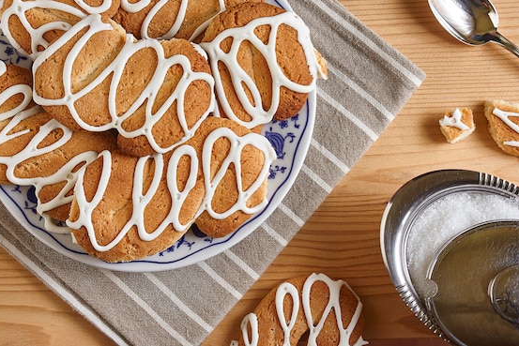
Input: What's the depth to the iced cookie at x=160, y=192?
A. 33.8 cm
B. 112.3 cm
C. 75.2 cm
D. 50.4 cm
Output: D
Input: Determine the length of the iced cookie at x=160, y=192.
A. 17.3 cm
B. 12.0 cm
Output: B
